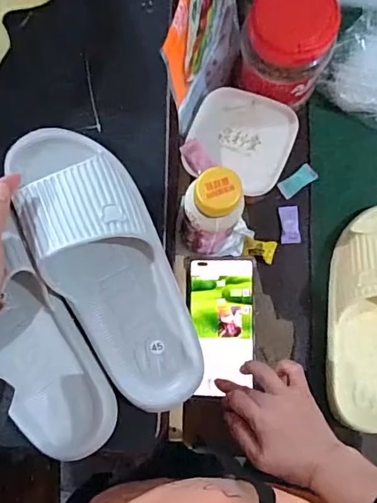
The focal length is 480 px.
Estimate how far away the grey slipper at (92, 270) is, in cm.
44.4
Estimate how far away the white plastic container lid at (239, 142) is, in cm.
53.4
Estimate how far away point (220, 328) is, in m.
0.550
